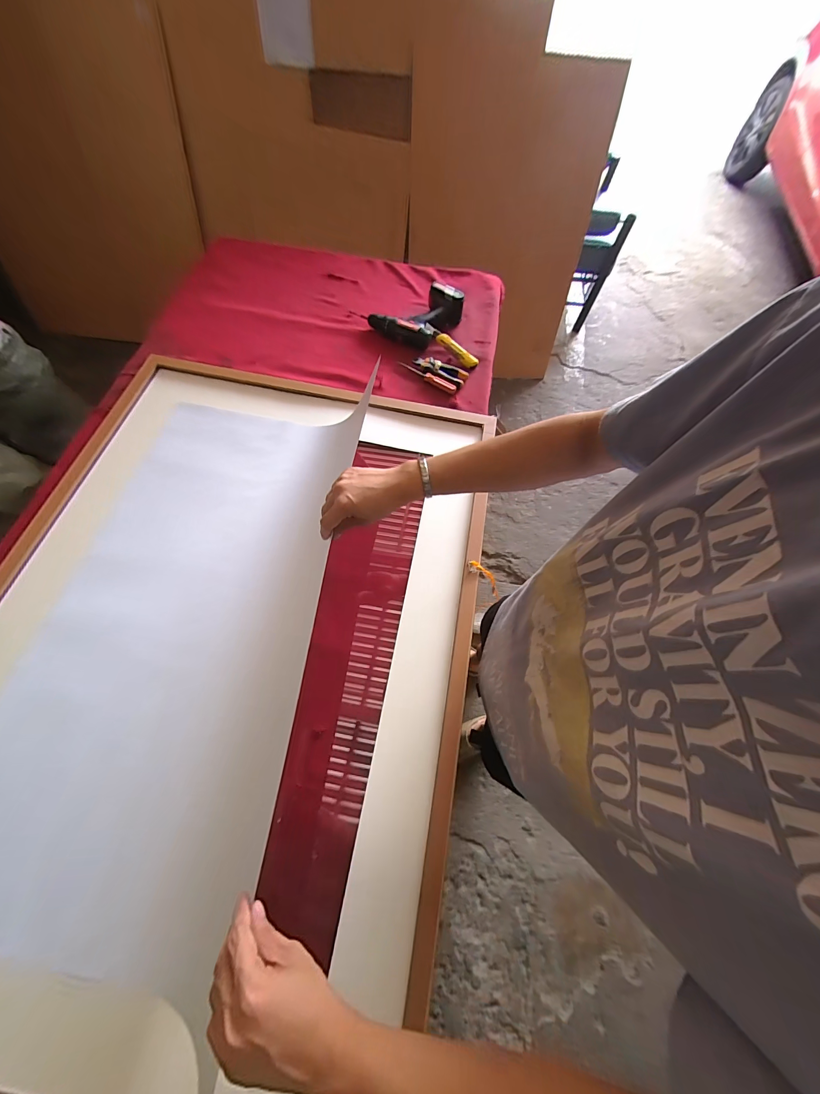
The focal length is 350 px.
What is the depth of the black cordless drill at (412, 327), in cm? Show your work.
Edge pixels: (381, 335), (462, 292)
True size ≈ 25.1 cm
Size in the image = √((462 - 381)² + (335 - 292)²) = 92 px
Depth = focal length · true size / size in the image = 350 · 25.1 / 92 = 95.5 cm
